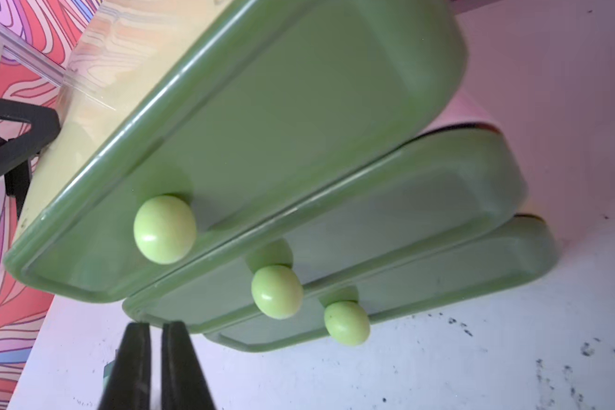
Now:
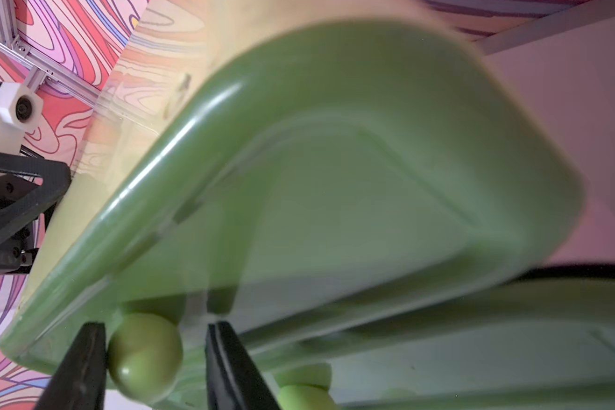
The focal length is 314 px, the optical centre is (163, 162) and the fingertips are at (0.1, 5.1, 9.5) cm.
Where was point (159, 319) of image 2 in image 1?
[176, 200]
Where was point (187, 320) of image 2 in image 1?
[196, 201]
